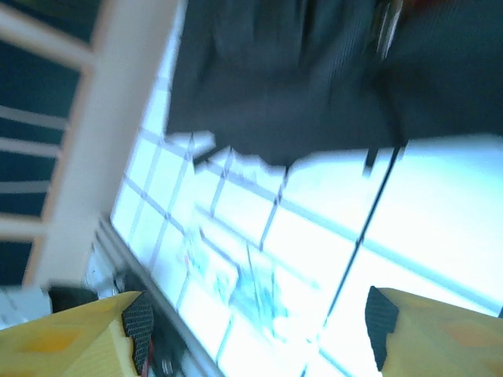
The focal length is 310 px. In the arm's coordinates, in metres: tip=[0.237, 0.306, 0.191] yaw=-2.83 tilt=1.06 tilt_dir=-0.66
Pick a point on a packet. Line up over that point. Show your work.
Packet: pixel (247, 283)
Where the gripper would land: (438, 301)
Offset right in the picture: about -0.183 m
Offset up in the picture: about 0.020 m
Picture right, in the arm's axes = (cos(yaw), sin(yaw)) = (cos(-2.83), sin(-2.83)) = (-0.952, -0.307)
Picture up, in the arm's axes = (-sin(yaw), cos(yaw)) = (0.307, -0.952)
Move = offset right * picture right + offset up * picture up = -0.183 * (-0.952, -0.307) + 0.020 * (0.307, -0.952) = (0.180, 0.037) m
Target = tip + move = (0.237, 0.306) + (0.180, 0.037) = (0.417, 0.343) m
Length of the move = sqrt(0.180^2 + 0.037^2) = 0.184 m
Lined up before moving (within 0.02 m)? 0.184 >= 0.02, so no
